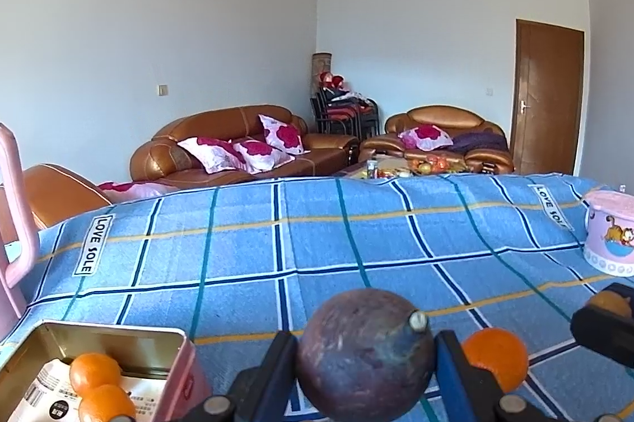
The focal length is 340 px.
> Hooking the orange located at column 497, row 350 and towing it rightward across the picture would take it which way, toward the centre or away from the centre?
Away from the centre.
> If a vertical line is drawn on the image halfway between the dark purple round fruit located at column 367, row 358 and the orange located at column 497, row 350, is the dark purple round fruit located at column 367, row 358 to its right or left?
Left.
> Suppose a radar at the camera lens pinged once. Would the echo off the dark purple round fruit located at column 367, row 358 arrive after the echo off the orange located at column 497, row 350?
No.
